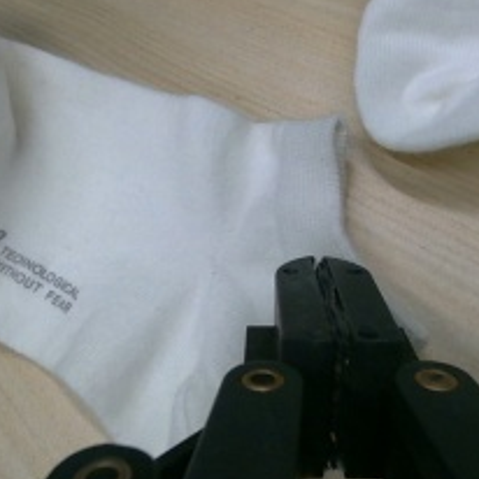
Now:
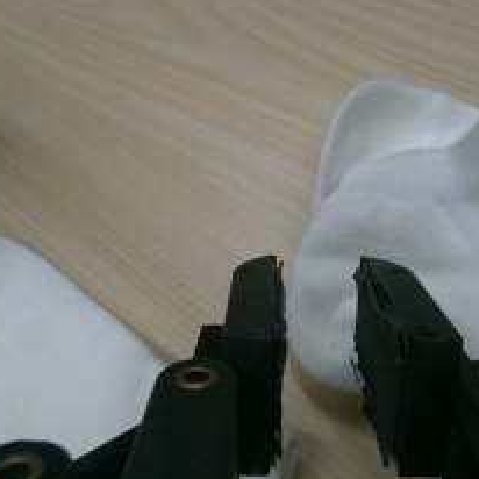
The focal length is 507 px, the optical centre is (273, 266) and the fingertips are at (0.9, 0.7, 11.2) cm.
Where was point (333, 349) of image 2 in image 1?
[405, 122]
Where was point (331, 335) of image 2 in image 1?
[404, 109]
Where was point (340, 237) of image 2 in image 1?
[407, 7]
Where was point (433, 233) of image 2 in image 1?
out of view
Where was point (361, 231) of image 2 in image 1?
out of view
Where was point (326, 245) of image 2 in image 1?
[392, 18]
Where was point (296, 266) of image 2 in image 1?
[361, 44]
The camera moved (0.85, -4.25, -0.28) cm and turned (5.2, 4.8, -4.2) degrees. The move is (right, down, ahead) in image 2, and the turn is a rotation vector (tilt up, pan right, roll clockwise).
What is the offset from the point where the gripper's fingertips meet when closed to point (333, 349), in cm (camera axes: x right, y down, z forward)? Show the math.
Same point in image 1: (405, 122)
Lens distortion: small
Without the rotation = (405, 122) rotated by (-5.2, -4.8, 4.2) degrees = (366, 181)
Parallax in y = 181 - 349 = -168 px
Pixels from centre = 181 - 266 = -85 px
Depth = (focal length * move down - pixels from centre * move ahead) / parallax = (507 * (-4.25) - (-85) * (-0.28)) / (-168) = (-2154.75 - 23.8) / (-168) = -2178.55 / (-168) = 13.0 cm
Right of the camera = (x - centre x) * depth / focal length = (333 - 273) * 13.0 / 507 = 1.5 cm
Down from the camera = (y - centre y) * depth / focal length = (349 - 266) * 13.0 / 507 = 2.1 cm
From the fingertips = (right, down, depth) - fingertips = (1.5, 2.1, 13.0) - (0.9, 0.7, 11.2) = (0.6, 1.4, 1.8) cm
Between the fingers? no
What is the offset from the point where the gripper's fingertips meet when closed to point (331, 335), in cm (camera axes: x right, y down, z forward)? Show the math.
Same point in image 1: (404, 109)
Lens distortion: small
Without the rotation = (404, 109) rotated by (-5.2, -4.8, 4.2) degrees = (366, 169)
Parallax in y = 169 - 335 = -166 px
Pixels from centre = 169 - 266 = -97 px
Depth = (focal length * move down - pixels from centre * move ahead) / parallax = (507 * (-4.25) - (-97) * (-0.28)) / (-166) = (-2154.75 - 27.16) / (-166) = -2181.91 / (-166) = 13.1 cm
Right of the camera = (x - centre x) * depth / focal length = (331 - 273) * 13.1 / 507 = 1.5 cm
Down from the camera = (y - centre y) * depth / focal length = (335 - 266) * 13.1 / 507 = 1.8 cm
From the fingertips = (right, down, depth) - fingertips = (1.5, 1.8, 13.1) - (0.9, 0.7, 11.2) = (0.6, 1.1, 1.9) cm
Between the fingers? maybe
